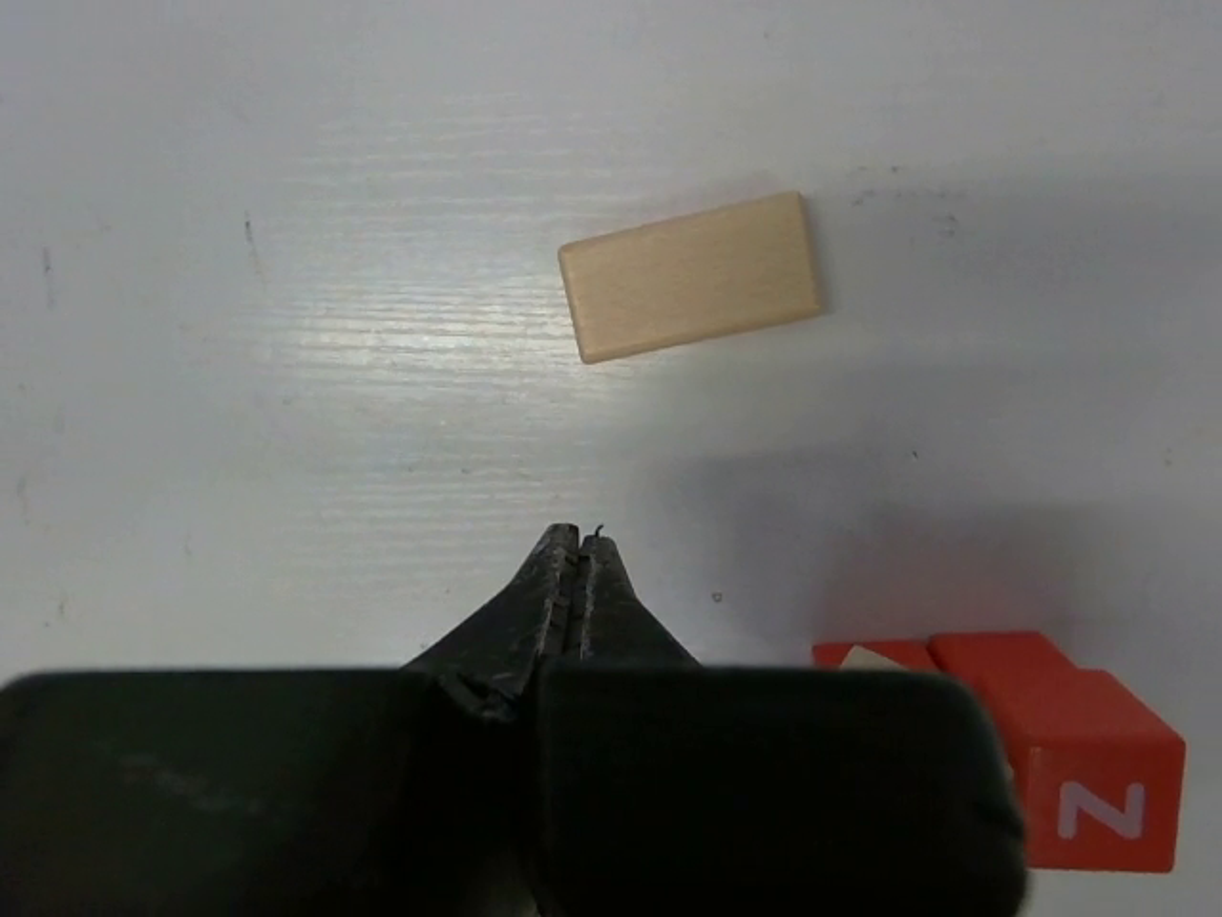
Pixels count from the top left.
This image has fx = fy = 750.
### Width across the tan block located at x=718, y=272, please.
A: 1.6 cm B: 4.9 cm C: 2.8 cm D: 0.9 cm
C

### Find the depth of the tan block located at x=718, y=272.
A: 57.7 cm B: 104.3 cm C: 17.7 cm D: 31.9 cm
C

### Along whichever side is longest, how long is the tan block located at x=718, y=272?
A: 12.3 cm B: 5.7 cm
B

